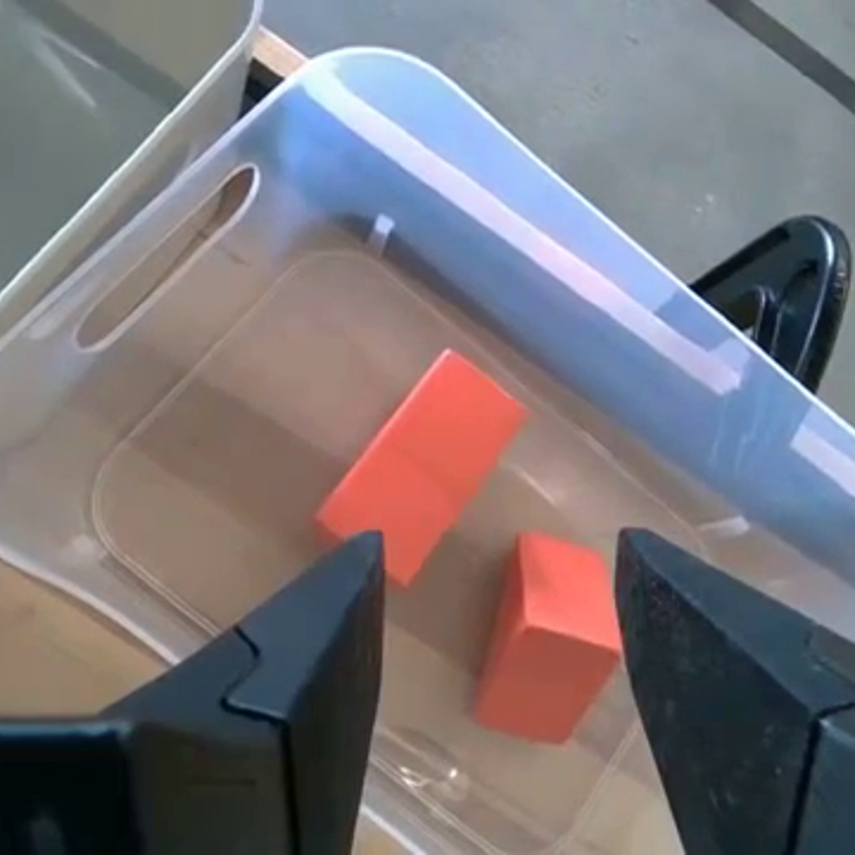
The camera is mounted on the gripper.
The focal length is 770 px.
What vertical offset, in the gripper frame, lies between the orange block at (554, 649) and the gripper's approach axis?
71 mm down

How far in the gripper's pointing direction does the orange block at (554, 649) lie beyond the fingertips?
76 mm

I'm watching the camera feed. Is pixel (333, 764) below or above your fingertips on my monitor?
below

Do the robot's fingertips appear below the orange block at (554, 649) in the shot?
no

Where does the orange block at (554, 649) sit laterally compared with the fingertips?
21 mm to the right

